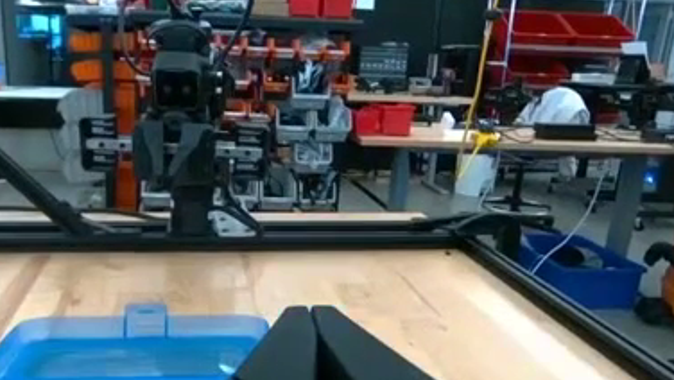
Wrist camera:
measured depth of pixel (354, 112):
238.7 cm
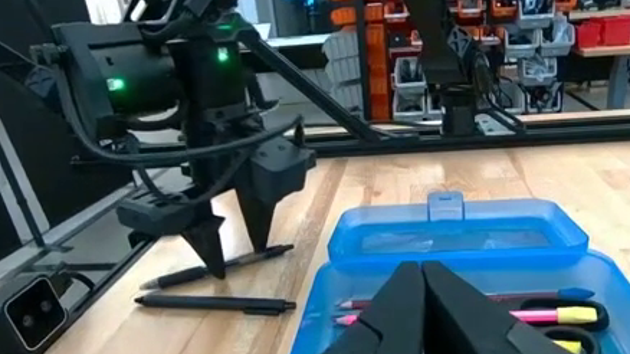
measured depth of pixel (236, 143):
39.2 cm
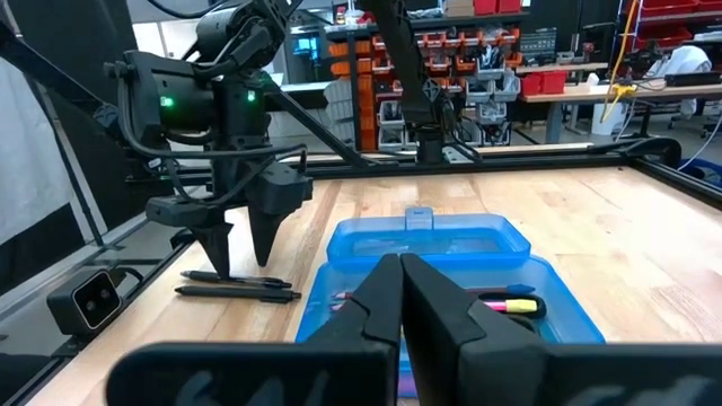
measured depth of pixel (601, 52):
335.3 cm
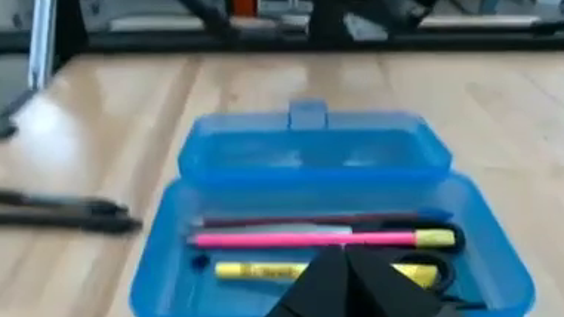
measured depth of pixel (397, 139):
43.4 cm
